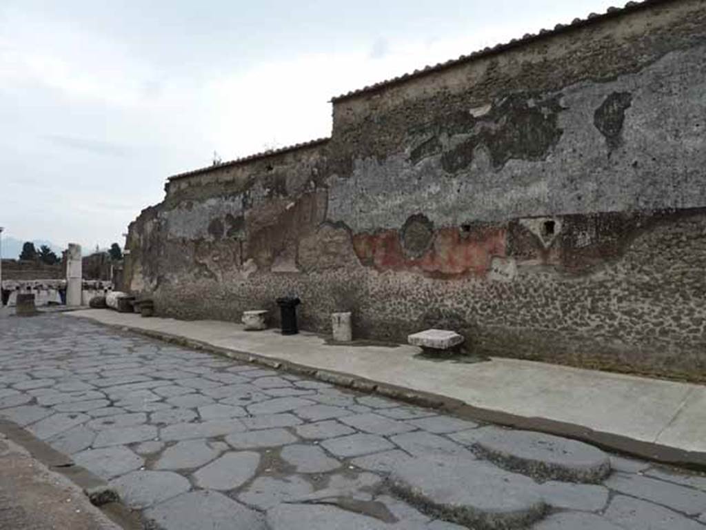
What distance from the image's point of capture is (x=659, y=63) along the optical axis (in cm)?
538

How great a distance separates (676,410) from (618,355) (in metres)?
1.28

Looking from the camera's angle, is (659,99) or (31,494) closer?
(31,494)

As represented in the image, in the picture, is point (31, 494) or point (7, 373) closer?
point (31, 494)

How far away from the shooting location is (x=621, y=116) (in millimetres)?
5598

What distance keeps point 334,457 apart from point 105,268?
23.6 meters

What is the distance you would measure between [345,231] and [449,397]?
13.2ft

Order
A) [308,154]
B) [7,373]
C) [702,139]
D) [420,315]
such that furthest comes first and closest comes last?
[308,154] → [420,315] → [7,373] → [702,139]

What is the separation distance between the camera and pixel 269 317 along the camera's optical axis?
31.3 ft

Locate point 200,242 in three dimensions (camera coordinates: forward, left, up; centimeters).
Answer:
(1129, 315, 46)

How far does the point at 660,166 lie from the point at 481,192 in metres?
1.98

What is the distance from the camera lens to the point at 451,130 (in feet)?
23.1

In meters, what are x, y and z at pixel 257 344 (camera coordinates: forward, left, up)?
(7.84, 1.37, -1.14)

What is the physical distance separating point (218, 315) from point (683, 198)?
8150 millimetres

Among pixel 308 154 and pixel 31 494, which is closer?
pixel 31 494

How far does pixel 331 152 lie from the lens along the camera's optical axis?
866 centimetres

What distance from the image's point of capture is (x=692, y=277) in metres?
5.11

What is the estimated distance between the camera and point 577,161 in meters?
5.90

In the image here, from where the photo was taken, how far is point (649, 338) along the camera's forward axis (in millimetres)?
5324

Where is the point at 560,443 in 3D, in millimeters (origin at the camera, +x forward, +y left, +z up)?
(3561, -1358, -1164)

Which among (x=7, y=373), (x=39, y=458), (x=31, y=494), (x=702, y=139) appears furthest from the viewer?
(x=7, y=373)

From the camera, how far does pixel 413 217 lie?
7.46 m

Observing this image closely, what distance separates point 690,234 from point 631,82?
1663 millimetres
